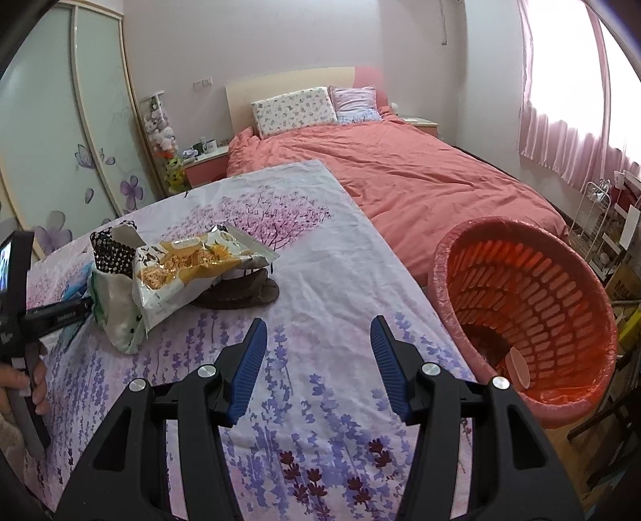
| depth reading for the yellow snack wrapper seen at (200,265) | 0.165 meters. |
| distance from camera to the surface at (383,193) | 0.835 meters. |
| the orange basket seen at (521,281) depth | 0.284 meters. |
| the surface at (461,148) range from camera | 2.377 meters. |
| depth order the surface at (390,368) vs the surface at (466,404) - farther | The surface at (390,368). |
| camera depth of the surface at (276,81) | 1.605 meters. |
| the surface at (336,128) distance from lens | 1.634 meters. |
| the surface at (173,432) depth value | 0.113 meters. |
